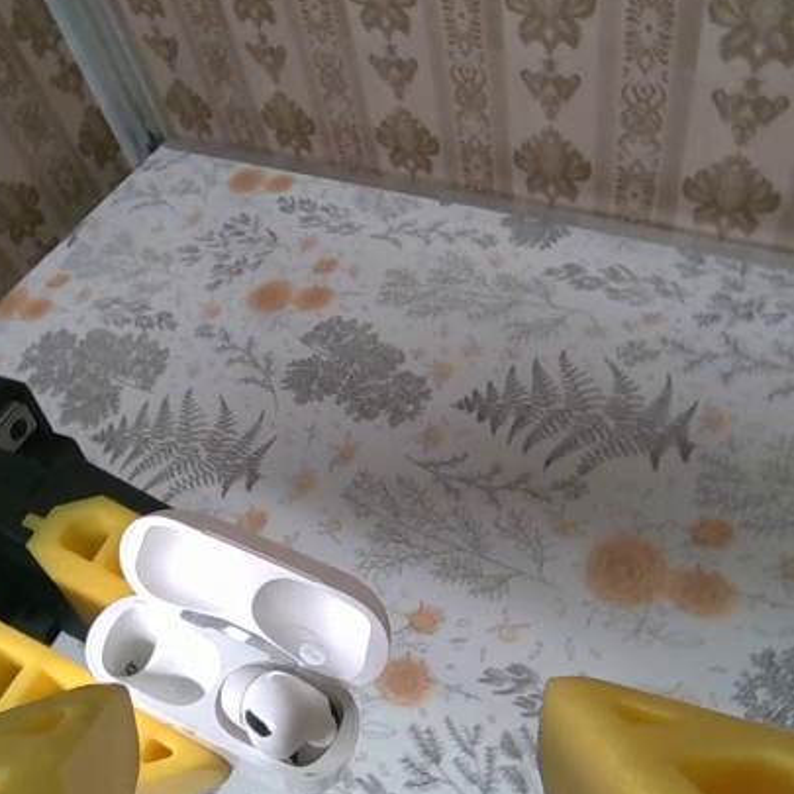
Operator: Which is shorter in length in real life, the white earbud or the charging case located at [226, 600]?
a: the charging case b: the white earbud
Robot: b: the white earbud
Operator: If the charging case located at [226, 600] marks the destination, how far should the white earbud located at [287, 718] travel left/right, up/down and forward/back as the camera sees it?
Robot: left 13 mm, up 19 mm, forward 14 mm
